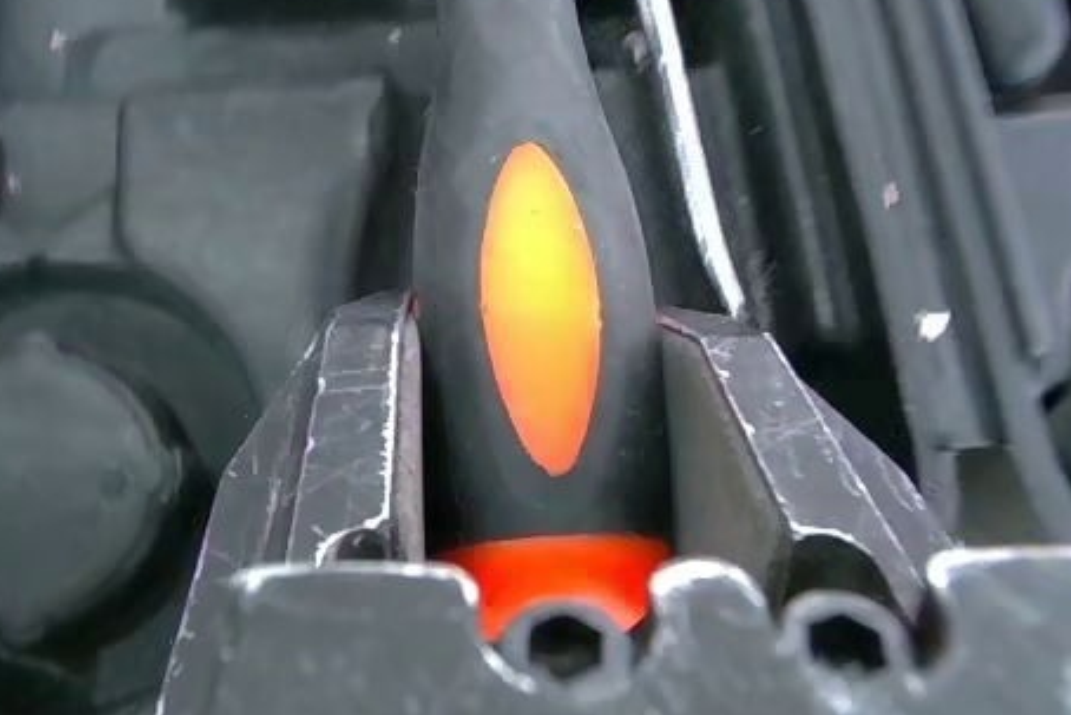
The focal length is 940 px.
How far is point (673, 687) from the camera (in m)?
0.046
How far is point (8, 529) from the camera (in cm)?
10.2
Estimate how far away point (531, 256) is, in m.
0.084
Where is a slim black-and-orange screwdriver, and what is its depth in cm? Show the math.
Pixel: (529, 263)
Edge pixels: (418, 192), (625, 178)
Apparent size = √((625 − 418)² + (192 − 178)²) = 207 px
True size ≈ 2.0 cm
Depth = focal length × true size ÷ apparent size = 940 × 2.0 ÷ 207 = 9.1 cm
